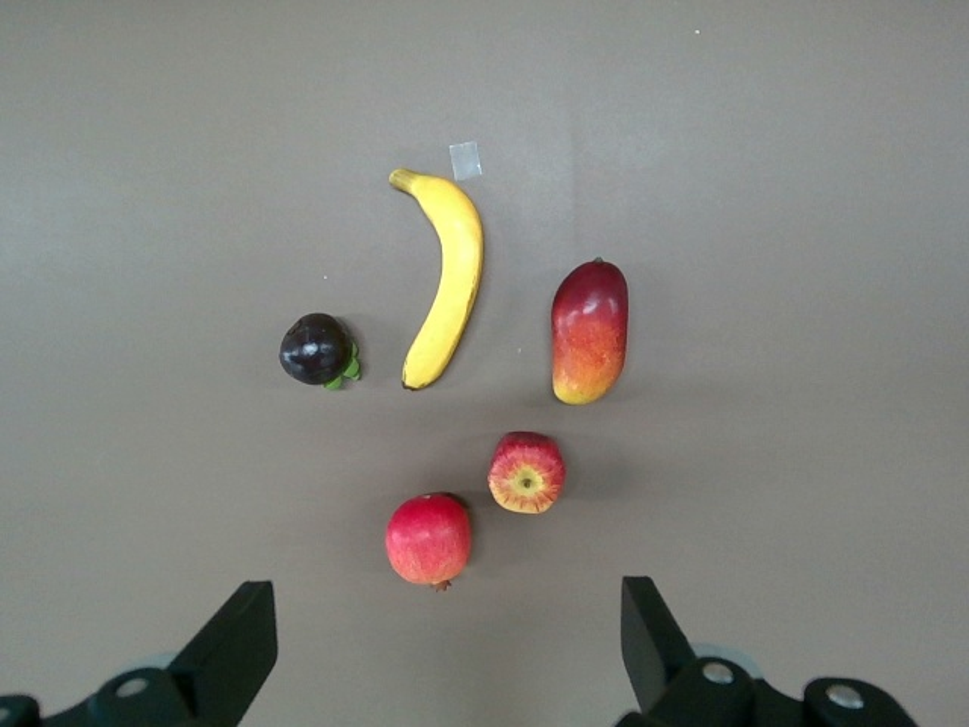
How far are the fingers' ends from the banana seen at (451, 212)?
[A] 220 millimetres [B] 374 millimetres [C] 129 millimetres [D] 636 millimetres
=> B
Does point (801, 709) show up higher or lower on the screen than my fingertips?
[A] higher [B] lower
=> B
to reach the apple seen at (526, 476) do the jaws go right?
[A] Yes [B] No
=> A
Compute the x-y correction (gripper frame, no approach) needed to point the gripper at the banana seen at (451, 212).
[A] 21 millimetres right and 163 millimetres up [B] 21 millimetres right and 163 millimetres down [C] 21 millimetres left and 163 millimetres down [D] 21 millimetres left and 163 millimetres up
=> D
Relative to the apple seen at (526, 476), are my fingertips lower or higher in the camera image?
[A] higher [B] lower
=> B
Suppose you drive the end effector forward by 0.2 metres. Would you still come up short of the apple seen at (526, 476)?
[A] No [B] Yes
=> B
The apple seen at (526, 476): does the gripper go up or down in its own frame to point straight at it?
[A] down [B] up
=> A
